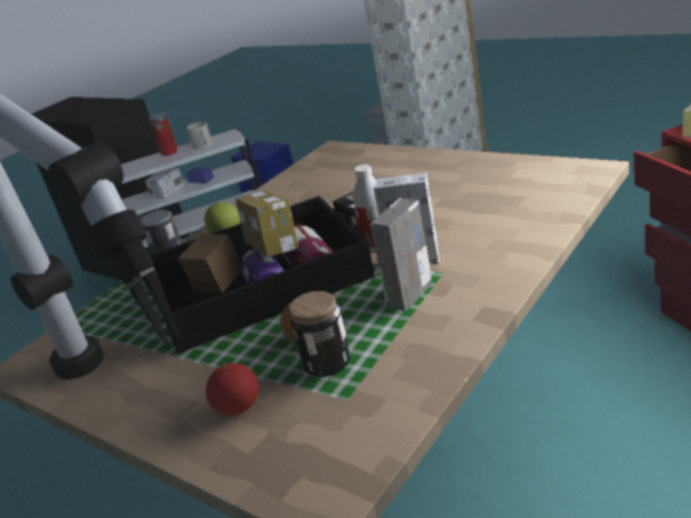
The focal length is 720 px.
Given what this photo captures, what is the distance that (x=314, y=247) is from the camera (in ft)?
4.309

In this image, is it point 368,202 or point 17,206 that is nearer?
point 17,206

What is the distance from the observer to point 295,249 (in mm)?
1343

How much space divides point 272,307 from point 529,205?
1.858ft

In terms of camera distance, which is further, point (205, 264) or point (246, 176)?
point (246, 176)

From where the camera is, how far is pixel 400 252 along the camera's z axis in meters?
1.181

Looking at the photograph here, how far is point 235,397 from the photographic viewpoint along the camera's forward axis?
41.00 inches

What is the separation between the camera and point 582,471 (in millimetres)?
1919

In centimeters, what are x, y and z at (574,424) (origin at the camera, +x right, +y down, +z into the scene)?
(64.6, 46.8, 206.4)

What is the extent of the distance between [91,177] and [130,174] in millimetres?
1700

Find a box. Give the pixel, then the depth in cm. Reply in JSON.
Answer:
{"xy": [267, 223], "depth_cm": 127.8}

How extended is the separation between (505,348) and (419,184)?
1292 mm

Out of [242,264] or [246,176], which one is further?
[246,176]

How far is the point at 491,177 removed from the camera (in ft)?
5.268

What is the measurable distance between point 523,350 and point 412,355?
1.359 meters

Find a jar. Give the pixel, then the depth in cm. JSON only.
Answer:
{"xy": [319, 333], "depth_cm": 107.0}

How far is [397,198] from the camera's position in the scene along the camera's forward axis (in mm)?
1276

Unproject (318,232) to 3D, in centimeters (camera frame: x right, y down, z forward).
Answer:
(-5.7, -5.6, 153.3)

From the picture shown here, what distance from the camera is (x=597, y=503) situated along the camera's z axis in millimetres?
1827
